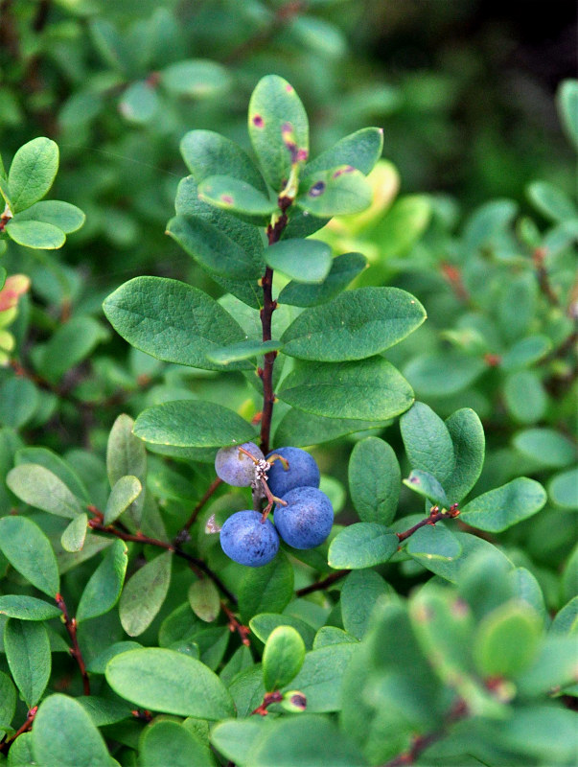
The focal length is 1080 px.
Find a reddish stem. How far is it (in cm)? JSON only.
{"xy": [160, 545], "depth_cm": 15.5}
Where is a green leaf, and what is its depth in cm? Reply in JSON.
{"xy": [354, 324], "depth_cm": 13.9}
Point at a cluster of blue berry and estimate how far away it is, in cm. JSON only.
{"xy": [281, 495], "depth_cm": 14.5}
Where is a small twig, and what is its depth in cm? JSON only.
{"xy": [401, 536], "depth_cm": 14.3}
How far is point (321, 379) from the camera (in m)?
0.144
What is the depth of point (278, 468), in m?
0.146
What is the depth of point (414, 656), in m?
0.111
